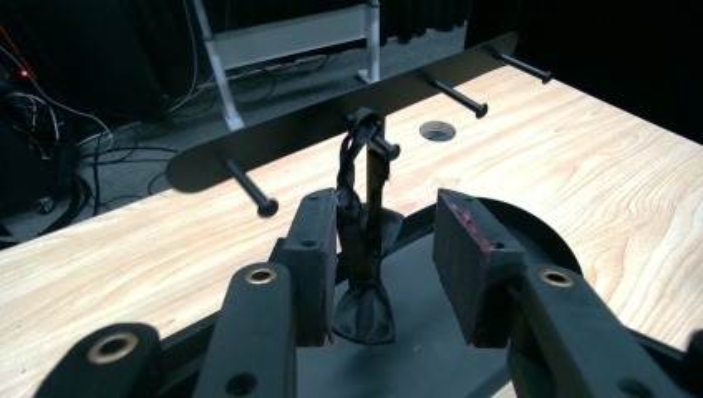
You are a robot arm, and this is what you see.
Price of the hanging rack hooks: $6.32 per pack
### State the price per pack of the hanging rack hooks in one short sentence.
The hooks cost $6.32 per pack.

### What is the distance between the camera and the surface at (x=22, y=93) in centimeters? A rough figure will do.
Roughly 133cm from the viewpoint.

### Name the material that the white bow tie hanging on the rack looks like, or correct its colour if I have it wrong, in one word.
Black

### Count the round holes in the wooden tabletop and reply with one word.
One

### Is the spot @ (x=362, y=312) nearer to the camera than the surface at (x=232, y=62), or the other way round?
It's the spot @ (x=362, y=312).

### Distance, the surface at (x=403, y=148) to the surface at (x=232, y=62) in centimeters? A rough figure will do.
My estimate is 130cm.

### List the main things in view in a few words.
Gripper jaws, rack with pegs, black bow tie, wooden table, cables

### What depth does the camera see the surface at (x=302, y=125) at in centimeters? A rough figure will do.
Around 18cm.

